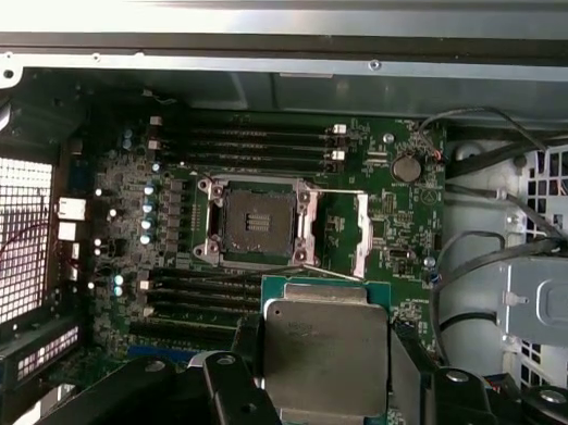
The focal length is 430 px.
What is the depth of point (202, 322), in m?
0.351
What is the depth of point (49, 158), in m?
0.334
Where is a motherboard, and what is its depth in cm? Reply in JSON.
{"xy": [212, 201], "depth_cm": 35.3}
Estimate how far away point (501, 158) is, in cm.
33.5
